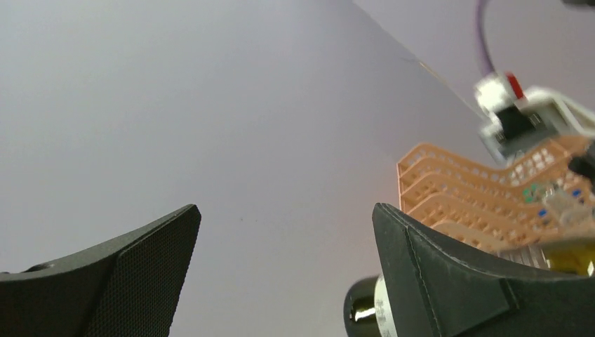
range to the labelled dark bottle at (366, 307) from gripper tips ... 166 mm
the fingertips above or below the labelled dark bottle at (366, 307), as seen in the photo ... above
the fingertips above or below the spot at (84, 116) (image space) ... below
